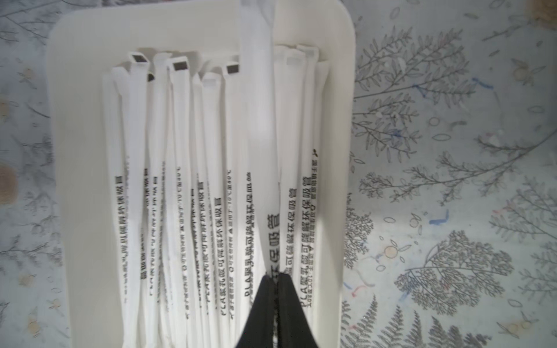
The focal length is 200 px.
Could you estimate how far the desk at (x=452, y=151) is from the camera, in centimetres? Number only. 13.1
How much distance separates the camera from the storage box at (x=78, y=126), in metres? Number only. 0.141
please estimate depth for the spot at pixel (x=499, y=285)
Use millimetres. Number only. 135
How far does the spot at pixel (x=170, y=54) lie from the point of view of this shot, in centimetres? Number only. 14.1
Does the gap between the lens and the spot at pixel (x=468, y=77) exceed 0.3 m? no
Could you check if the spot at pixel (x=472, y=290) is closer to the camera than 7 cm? no
